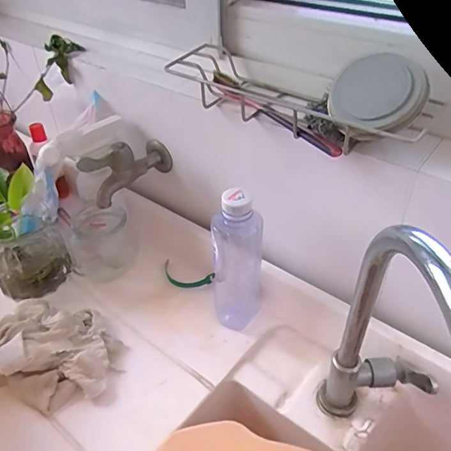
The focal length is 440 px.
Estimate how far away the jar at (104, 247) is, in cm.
60.5
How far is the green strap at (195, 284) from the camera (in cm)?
60.5
